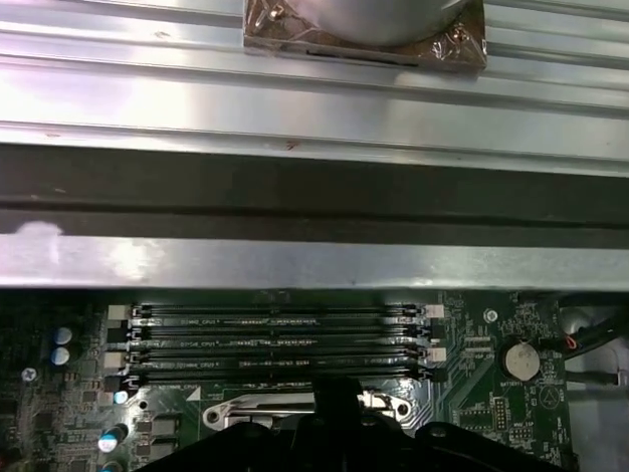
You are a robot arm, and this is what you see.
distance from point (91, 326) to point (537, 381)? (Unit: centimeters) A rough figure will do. 23 centimeters
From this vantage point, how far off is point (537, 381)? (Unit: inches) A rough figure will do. 9 inches
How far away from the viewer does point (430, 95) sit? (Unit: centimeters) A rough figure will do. 27 centimeters
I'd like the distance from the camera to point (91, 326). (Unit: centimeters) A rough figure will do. 19 centimeters
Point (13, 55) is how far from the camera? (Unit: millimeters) 219 millimeters
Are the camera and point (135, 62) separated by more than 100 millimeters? Yep
